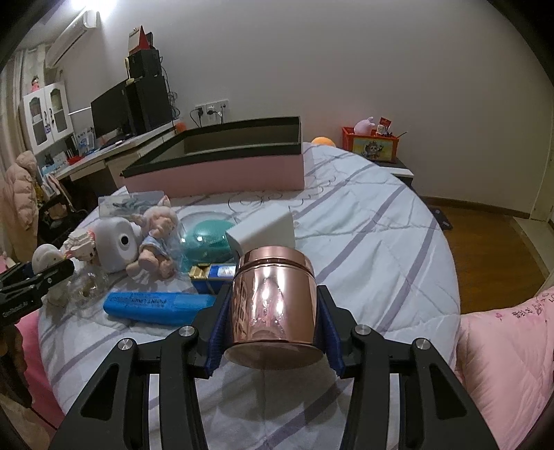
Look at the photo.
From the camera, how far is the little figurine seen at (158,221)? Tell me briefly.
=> The little figurine seen at (158,221) sits 17.7 cm from the camera.
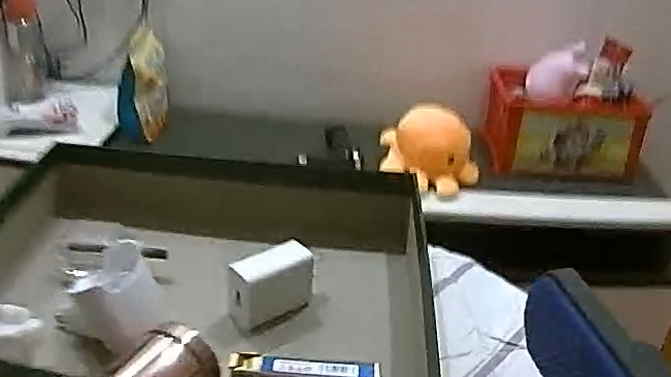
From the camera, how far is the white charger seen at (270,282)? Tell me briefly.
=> The white charger seen at (270,282) sits 36.5 cm from the camera.
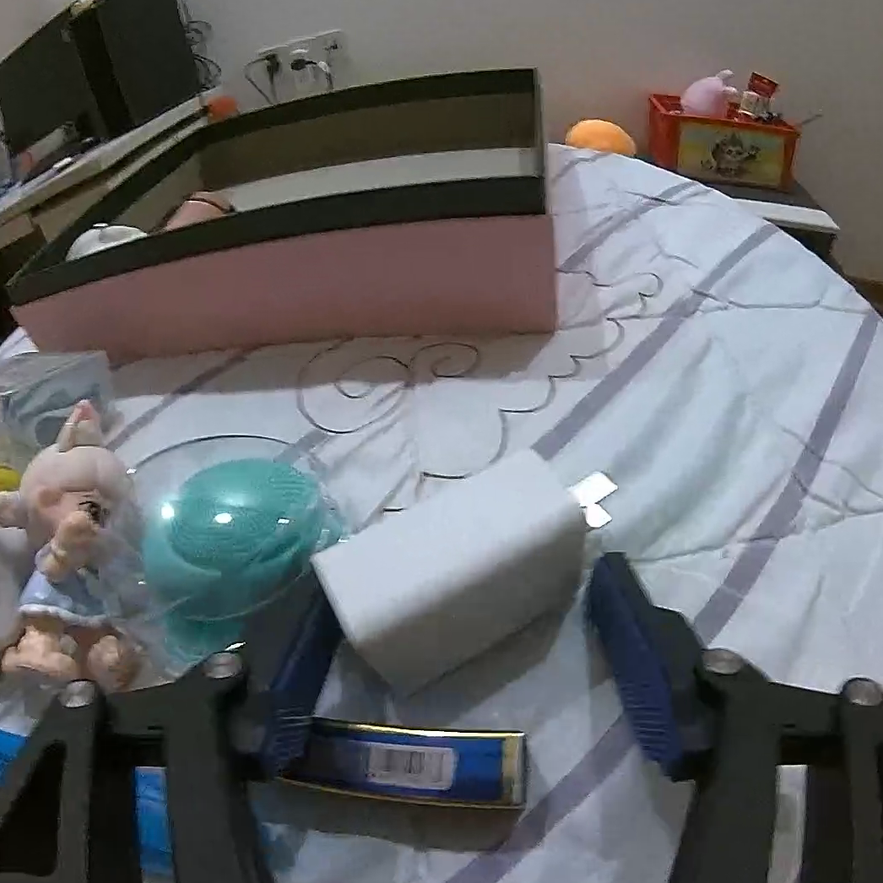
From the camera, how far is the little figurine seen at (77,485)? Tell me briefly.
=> The little figurine seen at (77,485) sits 11.6 cm from the camera.
